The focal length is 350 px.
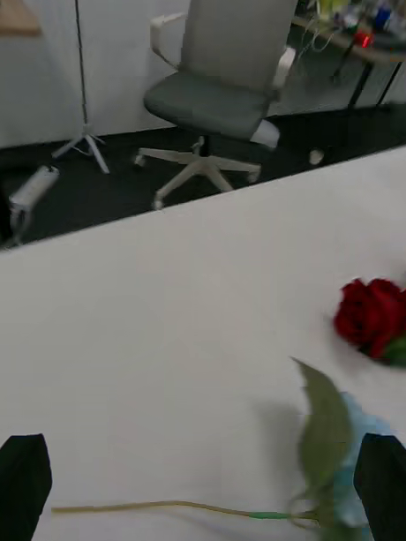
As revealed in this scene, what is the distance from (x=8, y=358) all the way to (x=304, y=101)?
100.51 inches

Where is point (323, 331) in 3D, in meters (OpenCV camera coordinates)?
(0.140, 0.071, 0.402)

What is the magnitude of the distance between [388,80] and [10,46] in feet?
9.605

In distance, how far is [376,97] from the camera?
3014mm

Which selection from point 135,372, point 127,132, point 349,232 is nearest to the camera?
point 135,372

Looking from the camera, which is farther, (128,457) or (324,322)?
(324,322)

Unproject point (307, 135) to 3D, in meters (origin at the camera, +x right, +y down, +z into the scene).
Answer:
(0.718, -0.929, 2.372)

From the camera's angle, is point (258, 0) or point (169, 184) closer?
point (258, 0)

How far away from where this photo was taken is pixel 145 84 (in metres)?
1.769

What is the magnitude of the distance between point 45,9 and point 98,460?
1713 mm

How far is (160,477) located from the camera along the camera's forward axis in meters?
0.278

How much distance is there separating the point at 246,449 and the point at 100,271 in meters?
0.251

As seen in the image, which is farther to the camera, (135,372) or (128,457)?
(135,372)

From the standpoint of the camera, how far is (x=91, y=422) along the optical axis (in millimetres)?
298

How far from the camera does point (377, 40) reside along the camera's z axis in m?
1.431

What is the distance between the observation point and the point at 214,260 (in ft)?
1.487

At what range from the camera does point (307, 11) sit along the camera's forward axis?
63.52 inches

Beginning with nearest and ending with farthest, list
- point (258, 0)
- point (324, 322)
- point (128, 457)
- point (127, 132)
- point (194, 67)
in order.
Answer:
point (128, 457), point (324, 322), point (258, 0), point (194, 67), point (127, 132)

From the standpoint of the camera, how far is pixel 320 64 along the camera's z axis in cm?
221.8

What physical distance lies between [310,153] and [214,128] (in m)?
1.185

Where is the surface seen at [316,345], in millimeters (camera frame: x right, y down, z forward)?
(127, 84, 387)

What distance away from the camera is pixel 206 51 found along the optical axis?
1357 mm

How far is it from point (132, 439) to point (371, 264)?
0.394 m
